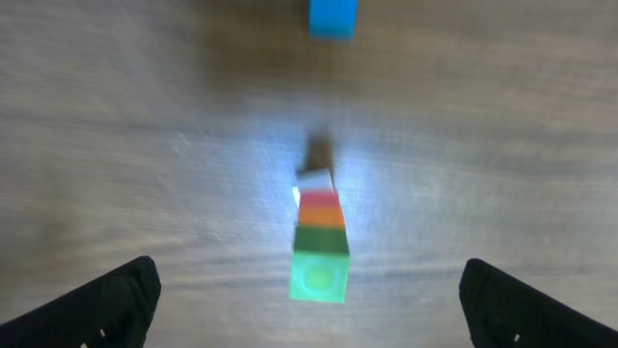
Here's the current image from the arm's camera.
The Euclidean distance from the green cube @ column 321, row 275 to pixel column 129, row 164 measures 16.8 cm.
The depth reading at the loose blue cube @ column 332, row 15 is 17.0 cm.
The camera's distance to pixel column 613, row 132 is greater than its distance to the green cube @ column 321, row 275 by 7.8 cm.
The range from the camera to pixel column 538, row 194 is 23.3 cm.
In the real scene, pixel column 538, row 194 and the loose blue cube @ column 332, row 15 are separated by 19.7 cm, point to point.
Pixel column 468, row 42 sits 20.0 cm from the camera.
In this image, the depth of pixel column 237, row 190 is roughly 23.4 cm.
